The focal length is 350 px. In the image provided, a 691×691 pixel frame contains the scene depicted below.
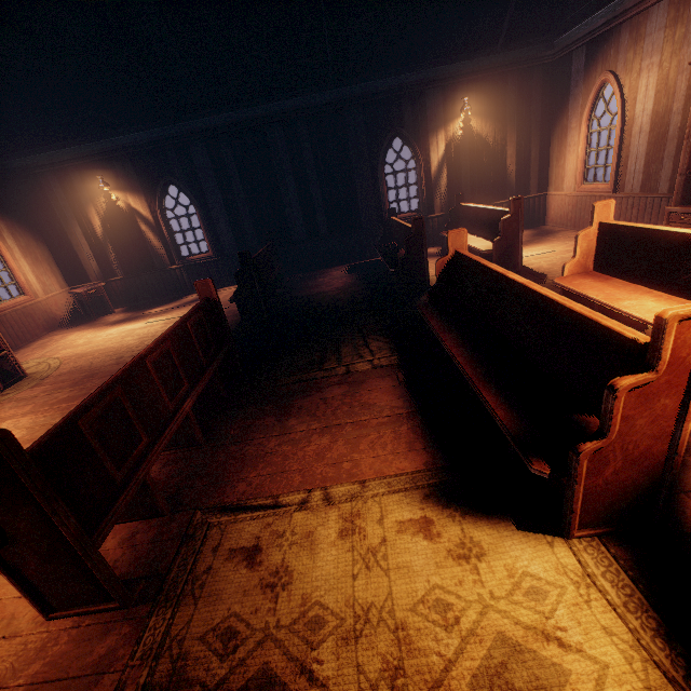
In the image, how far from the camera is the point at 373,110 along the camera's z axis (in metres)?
8.54

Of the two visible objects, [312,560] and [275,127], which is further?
[275,127]

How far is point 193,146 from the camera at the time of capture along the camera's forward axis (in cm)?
873

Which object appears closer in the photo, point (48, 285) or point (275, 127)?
point (275, 127)

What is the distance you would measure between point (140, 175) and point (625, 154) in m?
11.0

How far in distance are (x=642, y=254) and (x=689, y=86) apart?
4.30 m

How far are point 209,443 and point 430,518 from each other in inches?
88.4

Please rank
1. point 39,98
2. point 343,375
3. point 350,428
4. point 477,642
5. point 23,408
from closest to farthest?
point 477,642
point 350,428
point 343,375
point 23,408
point 39,98

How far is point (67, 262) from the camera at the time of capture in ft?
32.1

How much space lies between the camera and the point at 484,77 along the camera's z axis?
27.3ft

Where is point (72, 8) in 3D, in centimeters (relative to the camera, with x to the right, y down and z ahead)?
(-506, -626, 641)

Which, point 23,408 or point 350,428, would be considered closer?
point 350,428

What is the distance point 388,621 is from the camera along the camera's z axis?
5.68 ft

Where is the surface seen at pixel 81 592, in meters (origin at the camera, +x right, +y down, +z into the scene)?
(-1.53, 1.43, 2.01)

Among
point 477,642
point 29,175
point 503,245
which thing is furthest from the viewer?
point 29,175

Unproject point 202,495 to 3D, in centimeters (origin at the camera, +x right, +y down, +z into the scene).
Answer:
(-116, 121, 280)

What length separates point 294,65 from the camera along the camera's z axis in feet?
25.8

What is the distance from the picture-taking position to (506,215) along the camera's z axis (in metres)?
6.23

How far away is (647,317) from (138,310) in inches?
419

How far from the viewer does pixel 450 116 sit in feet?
28.3

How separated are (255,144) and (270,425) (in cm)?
806

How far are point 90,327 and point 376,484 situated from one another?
9275mm

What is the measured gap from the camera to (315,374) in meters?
4.25
